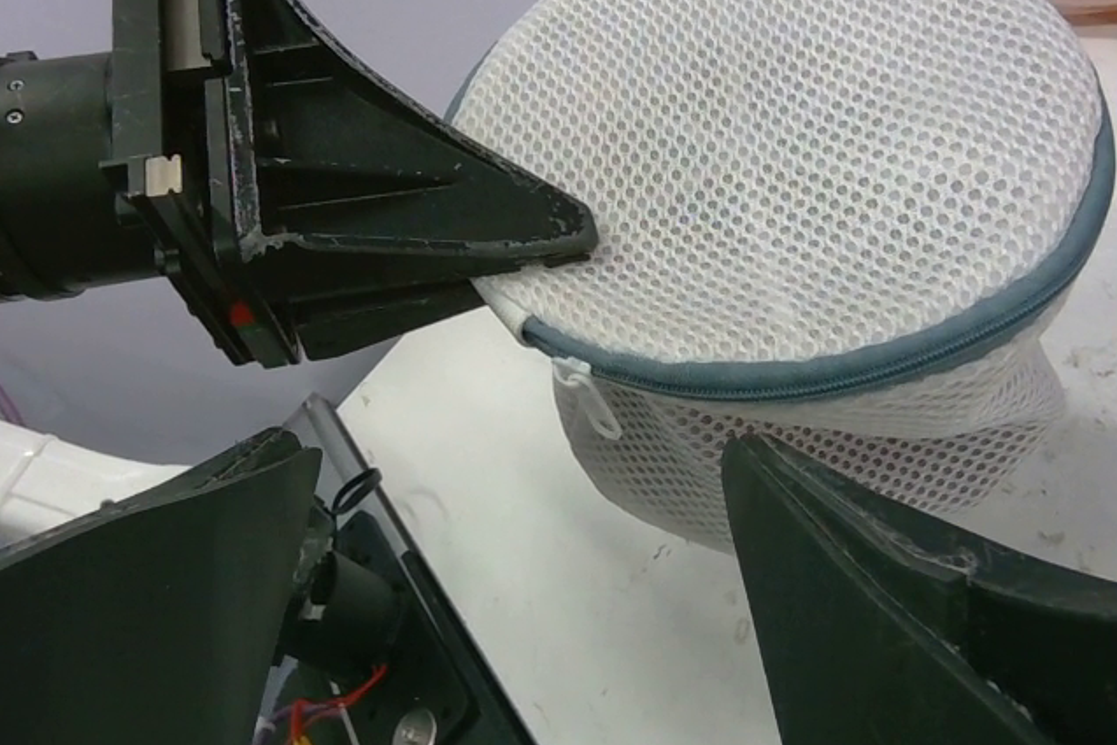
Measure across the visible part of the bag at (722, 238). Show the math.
Real size ≈ 13.7 cm
Endpoints: (477, 282), (1112, 169)
Apparent size = √((1112 − 477)² + (282 − 169)²) = 645 px
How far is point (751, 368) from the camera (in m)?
0.15
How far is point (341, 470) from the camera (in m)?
0.61
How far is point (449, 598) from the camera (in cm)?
46.0
